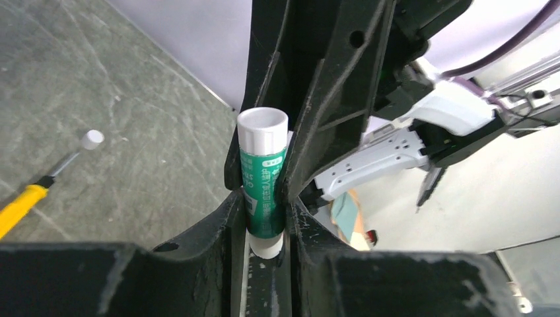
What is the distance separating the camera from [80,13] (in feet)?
1.54

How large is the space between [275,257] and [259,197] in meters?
0.51

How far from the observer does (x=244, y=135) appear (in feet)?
0.34

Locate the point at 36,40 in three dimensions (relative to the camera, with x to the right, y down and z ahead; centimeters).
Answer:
(-33.4, -16.5, 38.8)

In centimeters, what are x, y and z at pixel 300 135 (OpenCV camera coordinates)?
(0.9, -1.0, 11.9)

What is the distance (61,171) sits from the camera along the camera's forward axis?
34.0cm

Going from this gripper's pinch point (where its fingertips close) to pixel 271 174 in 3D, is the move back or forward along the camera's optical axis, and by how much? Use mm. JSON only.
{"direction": "back", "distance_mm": 37}

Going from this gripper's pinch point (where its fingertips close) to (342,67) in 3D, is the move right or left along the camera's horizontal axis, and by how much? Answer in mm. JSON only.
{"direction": "right", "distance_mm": 34}

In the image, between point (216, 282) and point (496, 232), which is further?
point (496, 232)

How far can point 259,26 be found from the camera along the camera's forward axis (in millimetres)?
143

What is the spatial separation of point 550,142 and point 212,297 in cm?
170.5

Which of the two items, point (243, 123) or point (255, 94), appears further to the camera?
point (255, 94)

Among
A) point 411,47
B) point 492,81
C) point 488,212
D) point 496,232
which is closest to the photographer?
point 411,47

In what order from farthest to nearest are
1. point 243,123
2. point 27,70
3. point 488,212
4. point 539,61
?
point 488,212
point 539,61
point 27,70
point 243,123

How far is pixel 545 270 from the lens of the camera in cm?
214.3

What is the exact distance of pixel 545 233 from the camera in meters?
1.98

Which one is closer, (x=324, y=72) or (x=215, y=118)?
(x=324, y=72)

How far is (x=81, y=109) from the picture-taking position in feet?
1.30

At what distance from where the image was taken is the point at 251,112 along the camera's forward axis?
0.363 ft

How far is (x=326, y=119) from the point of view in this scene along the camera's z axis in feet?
0.44

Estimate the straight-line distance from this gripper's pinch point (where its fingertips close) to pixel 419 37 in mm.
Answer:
194

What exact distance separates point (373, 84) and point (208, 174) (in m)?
0.44

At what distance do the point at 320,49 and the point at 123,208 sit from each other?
347 mm

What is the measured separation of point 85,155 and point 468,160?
1.48m

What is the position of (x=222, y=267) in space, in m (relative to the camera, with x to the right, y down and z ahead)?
(-0.016, 0.031, 0.082)

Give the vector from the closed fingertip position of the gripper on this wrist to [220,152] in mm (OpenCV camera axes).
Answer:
(-118, -35, 457)

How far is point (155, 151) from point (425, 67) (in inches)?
16.02
